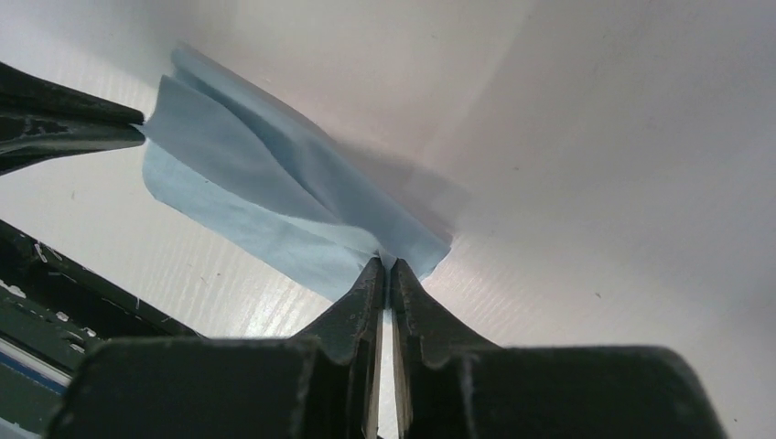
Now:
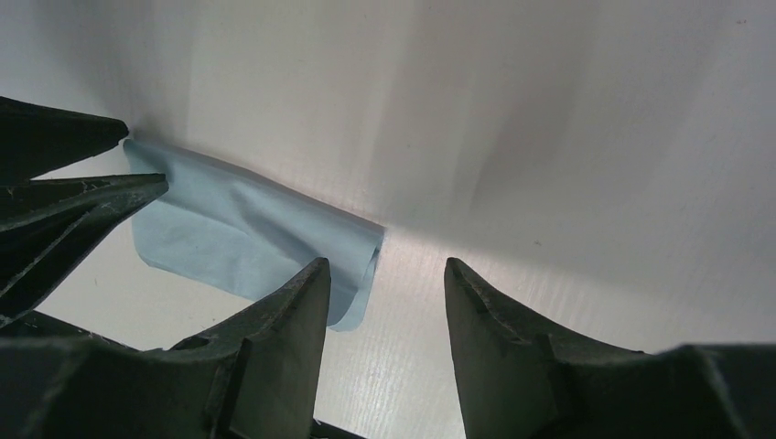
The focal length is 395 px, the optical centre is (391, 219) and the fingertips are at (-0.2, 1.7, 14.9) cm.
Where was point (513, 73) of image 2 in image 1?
[653, 136]
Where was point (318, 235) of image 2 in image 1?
[382, 225]
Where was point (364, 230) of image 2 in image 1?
[429, 234]
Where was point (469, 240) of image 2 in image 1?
[530, 277]
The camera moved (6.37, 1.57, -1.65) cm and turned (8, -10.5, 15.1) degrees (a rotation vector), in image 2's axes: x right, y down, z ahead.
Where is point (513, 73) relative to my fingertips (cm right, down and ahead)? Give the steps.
Match in image 1: (653, 136)
Lens distortion: small
Corrected for the turn = (653, 136) rotated by (-8, 10.5, -15.1) degrees = (731, 102)
Disparity in x = 731 - 513 = 218 px
Pixels from centre = 731 - 391 = 340 px
Depth = (focal length · move right - pixels from centre · move ahead) / disparity = (395 · 6.37 - 340 · (-1.65)) / 218 = (2516.15 - (-561)) / 218 = 3077.15 / 218 = 14.1 cm
Right of the camera = (x - centre x) · depth / focal length = (513 - 391) · 14.1 / 395 = 4.4 cm
Down from the camera = (y - centre y) · depth / focal length = (73 - 219) · 14.1 / 395 = -5.2 cm
Offset = (right, down, depth) - fingertips = (4.4, -5.2, 14.1) - (-0.2, 1.7, 14.9) = (4.6, -6.9, -0.8) cm
Between the fingers? no
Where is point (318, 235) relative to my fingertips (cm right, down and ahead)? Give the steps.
Match in image 1: (382, 225)
Lens distortion: small
Corrected for the turn = (382, 225) rotated by (-8, 10.5, -15.1) degrees = (464, 273)
Disparity in x = 464 - 318 = 146 px
Pixels from centre = 464 - 391 = 73 px
Depth = (focal length · move right - pixels from centre · move ahead) / disparity = (395 · 6.37 - 73 · (-1.65)) / 146 = (2516.15 - (-120.45)) / 146 = 2636.6 / 146 = 18.1 cm
Right of the camera = (x - centre x) · depth / focal length = (318 - 391) · 18.1 / 395 = -3.3 cm
Down from the camera = (y - centre y) · depth / focal length = (235 - 219) · 18.1 / 395 = 0.7 cm
Offset = (right, down, depth) - fingertips = (-3.3, 0.7, 18.1) - (-0.2, 1.7, 14.9) = (-3.1, -1.0, 3.2) cm
Between the fingers? no
